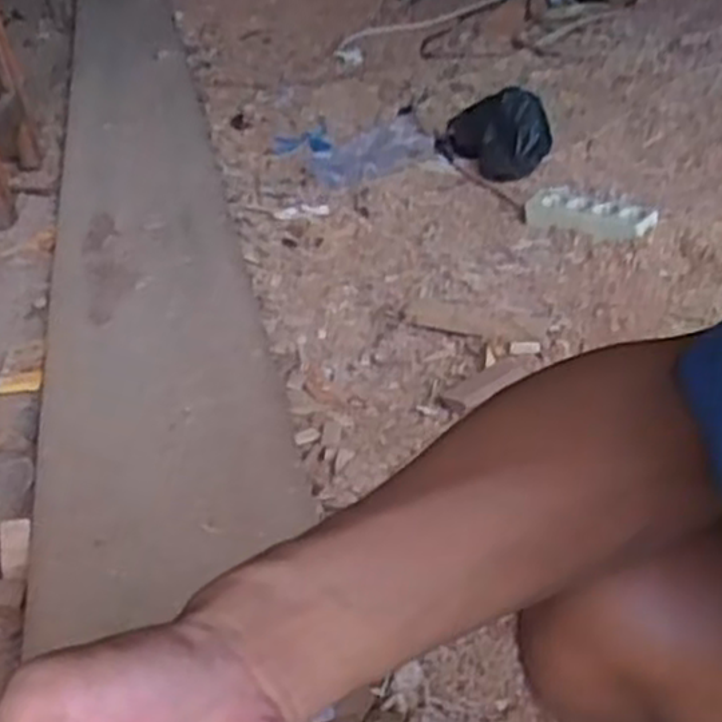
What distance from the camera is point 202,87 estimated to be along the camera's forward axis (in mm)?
2387

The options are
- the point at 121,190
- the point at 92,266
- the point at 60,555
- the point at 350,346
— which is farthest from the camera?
the point at 121,190

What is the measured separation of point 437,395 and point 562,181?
638mm

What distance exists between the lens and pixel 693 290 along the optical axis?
1.357 m

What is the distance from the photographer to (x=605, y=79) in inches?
80.99

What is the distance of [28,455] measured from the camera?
3.755ft

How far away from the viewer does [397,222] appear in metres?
1.674

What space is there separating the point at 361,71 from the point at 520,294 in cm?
112.2

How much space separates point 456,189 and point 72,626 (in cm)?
108.4

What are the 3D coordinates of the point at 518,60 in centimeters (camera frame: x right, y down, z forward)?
(35.1, -66.9, 229.8)

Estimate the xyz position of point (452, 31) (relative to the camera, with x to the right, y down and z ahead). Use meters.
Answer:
(0.232, -0.836, 2.613)

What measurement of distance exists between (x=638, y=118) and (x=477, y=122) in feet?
0.950

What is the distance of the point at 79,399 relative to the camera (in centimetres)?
118.3

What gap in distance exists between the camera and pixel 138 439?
110.1 cm

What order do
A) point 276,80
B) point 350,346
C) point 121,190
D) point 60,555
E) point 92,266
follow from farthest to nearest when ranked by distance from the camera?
point 276,80, point 121,190, point 92,266, point 350,346, point 60,555

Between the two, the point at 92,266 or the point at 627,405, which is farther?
the point at 92,266

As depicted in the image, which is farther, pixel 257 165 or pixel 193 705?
pixel 257 165

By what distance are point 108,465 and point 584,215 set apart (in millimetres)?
829

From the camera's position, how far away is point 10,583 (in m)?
0.958

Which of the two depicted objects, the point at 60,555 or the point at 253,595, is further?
the point at 60,555

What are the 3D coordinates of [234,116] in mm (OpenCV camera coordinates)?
(-272, -522, 2187)

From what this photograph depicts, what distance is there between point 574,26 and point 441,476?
2.275 m

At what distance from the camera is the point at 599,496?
1.179 feet
